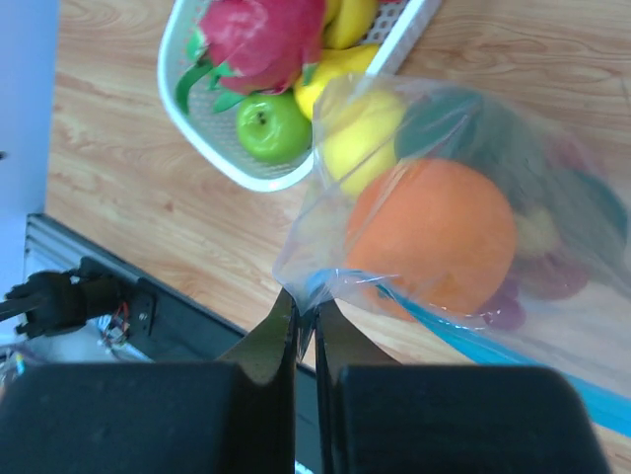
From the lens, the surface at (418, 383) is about 3.3 centimeters away.
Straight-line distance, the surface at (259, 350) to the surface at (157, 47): 58.3 centimeters.
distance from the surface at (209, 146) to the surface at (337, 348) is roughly 35.2 centimeters
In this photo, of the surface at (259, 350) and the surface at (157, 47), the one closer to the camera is the surface at (259, 350).
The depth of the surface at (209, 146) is 39.3 centimeters.
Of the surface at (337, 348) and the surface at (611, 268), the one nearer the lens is the surface at (337, 348).
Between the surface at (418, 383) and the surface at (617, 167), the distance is 35.6 centimeters.
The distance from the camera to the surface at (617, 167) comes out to 29.6 centimeters.
